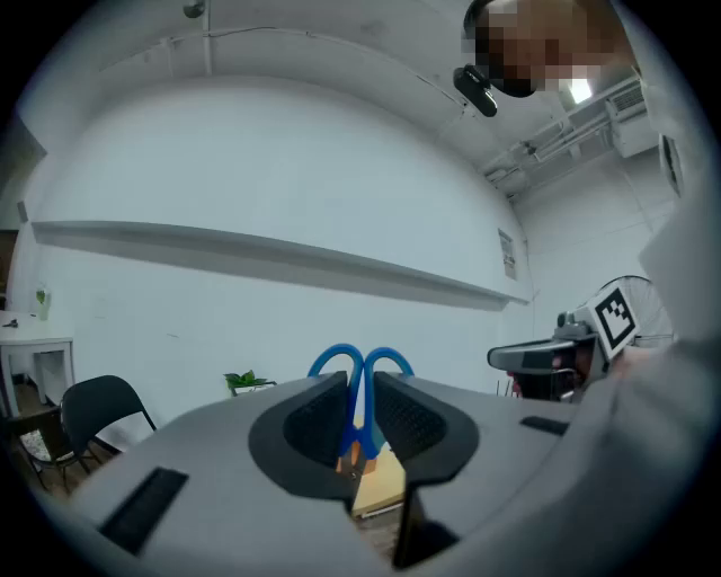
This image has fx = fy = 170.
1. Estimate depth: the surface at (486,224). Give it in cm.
159.8
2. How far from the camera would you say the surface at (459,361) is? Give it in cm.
127.8
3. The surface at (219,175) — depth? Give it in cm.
64.2
